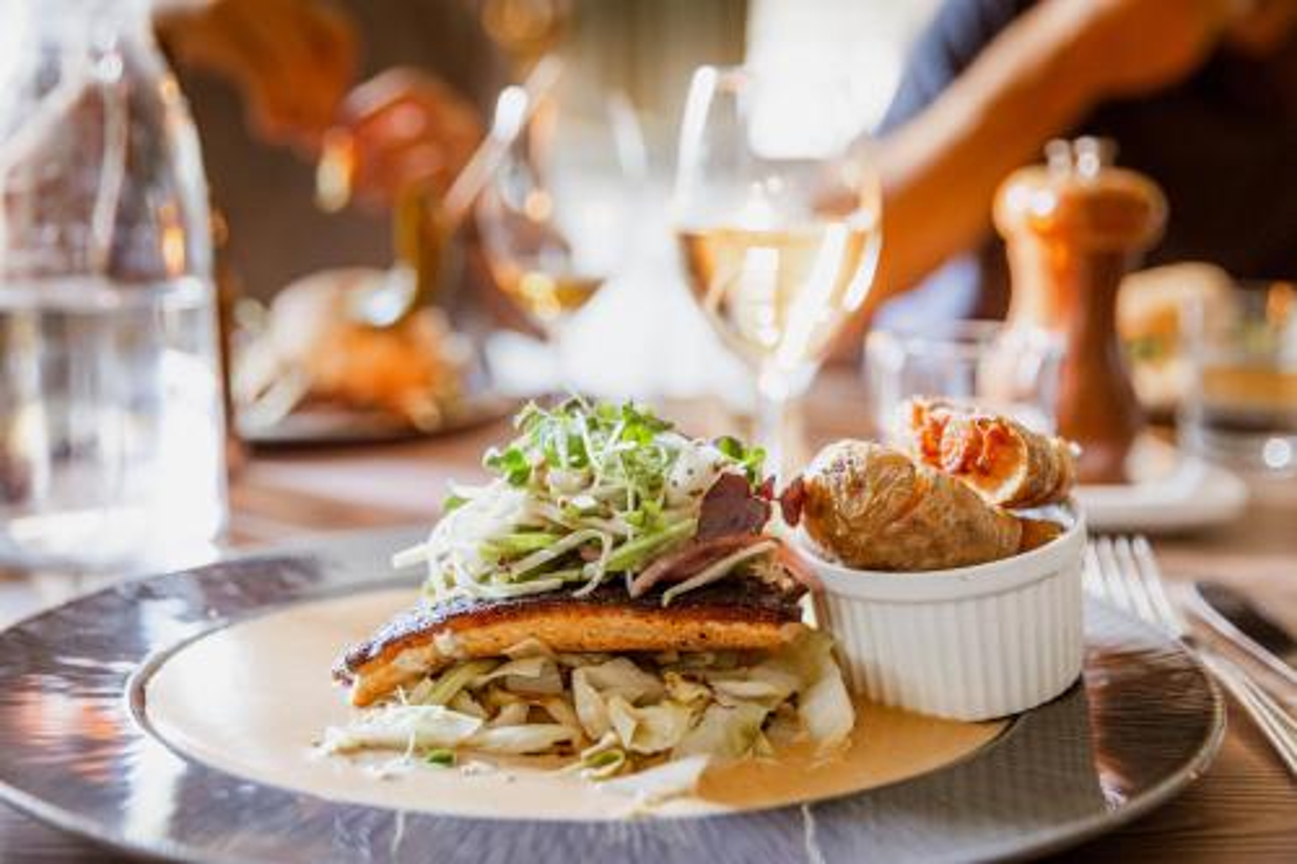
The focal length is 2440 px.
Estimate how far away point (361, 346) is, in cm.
127.3
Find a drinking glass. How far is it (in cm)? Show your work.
Location: (774, 229)
Edges: (763, 79), (789, 468)
Span in the image = sqrt((789 - 763)**2 + (468 - 79)**2) = 390 px
Real span ~ 16.2 cm
Distance = focal length * real span / span in the image = 2440 * 16.2 / 390 = 101.4 cm
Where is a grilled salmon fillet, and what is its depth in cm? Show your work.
Location: (569, 631)
Edges: (335, 668), (797, 605)
Span in the image = sqrt((797 - 335)**2 + (668 - 605)**2) = 466 px
Real span ~ 13.7 cm
Distance = focal length * real span / span in the image = 2440 * 13.7 / 466 = 71.7 cm
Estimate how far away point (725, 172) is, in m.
1.03
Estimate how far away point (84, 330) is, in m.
1.02
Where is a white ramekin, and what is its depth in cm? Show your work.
Location: (961, 631)
Edges: (833, 636), (1080, 624)
Span in the image = sqrt((1080 - 833)**2 + (636 - 624)**2) = 247 px
Real span ~ 7.4 cm
Distance = focal length * real span / span in the image = 2440 * 7.4 / 247 = 73.1 cm
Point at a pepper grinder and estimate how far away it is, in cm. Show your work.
Location: (1082, 284)
Edges: (1067, 141), (1101, 481)
Span in the image = sqrt((1101 - 1067)**2 + (481 - 141)**2) = 342 px
Real span ~ 14.8 cm
Distance = focal length * real span / span in the image = 2440 * 14.8 / 342 = 105.6 cm
